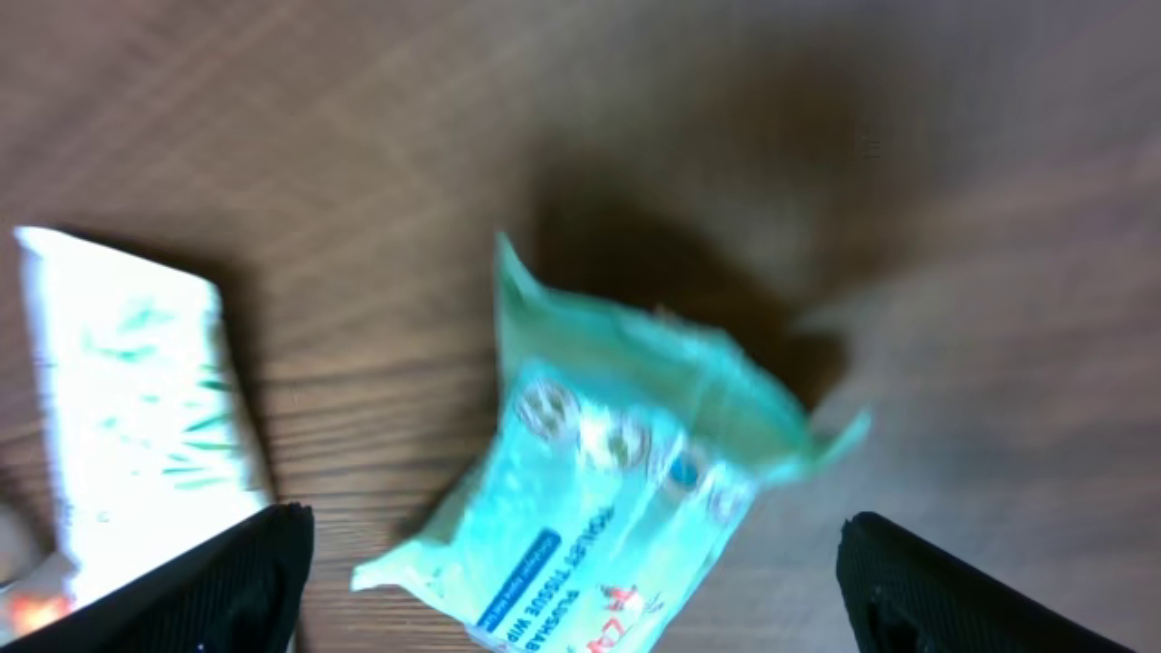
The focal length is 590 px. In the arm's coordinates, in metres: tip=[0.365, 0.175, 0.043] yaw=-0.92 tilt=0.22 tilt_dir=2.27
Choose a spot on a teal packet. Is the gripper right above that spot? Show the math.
Teal packet: at (563, 554)
Spot straight below the gripper: (599, 456)
Offset right in the image ≈ -0.007 m
Offset up in the image ≈ -0.029 m
Image right, in the arm's axes = (cos(yaw), sin(yaw)) = (cos(-0.92), sin(-0.92)) = (0.606, -0.796)
Image up, in the arm's axes = (-sin(yaw), cos(yaw)) = (0.796, 0.606)
Move = offset right * image right + offset up * image up = -0.007 * (0.606, -0.796) + (-0.029) * (0.796, 0.606) = (-0.027, -0.012) m
New position = tip + move = (0.365, 0.175) + (-0.027, -0.012) = (0.338, 0.163) m
Distance to move = sqrt((-0.027)^2 + (-0.012)^2) = 0.030 m
Lined up (within 0.02 m)? 0.030 >= 0.02, so no
